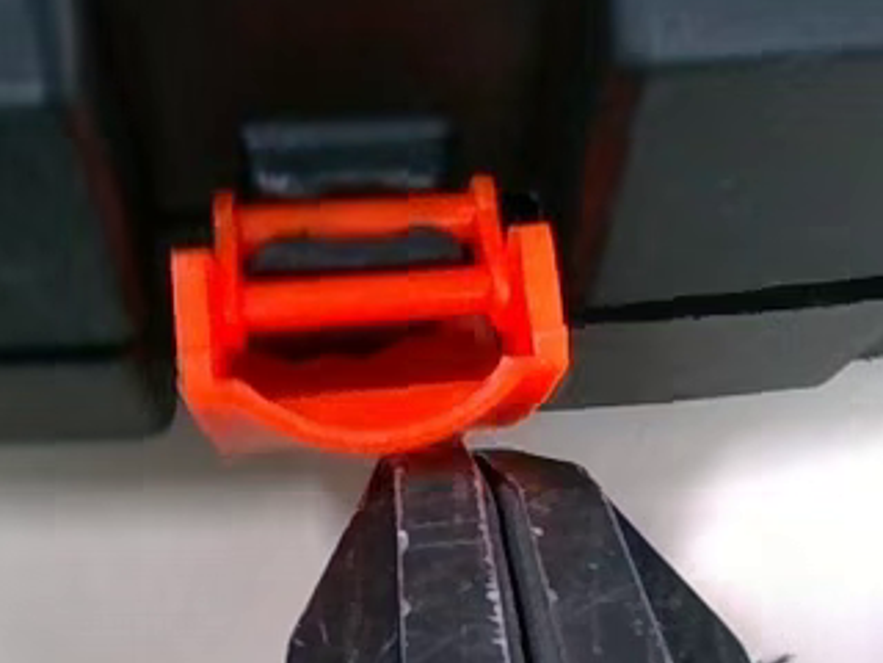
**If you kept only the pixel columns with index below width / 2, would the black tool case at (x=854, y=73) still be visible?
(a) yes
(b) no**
(b) no

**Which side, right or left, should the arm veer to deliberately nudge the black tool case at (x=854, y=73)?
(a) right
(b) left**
(a) right

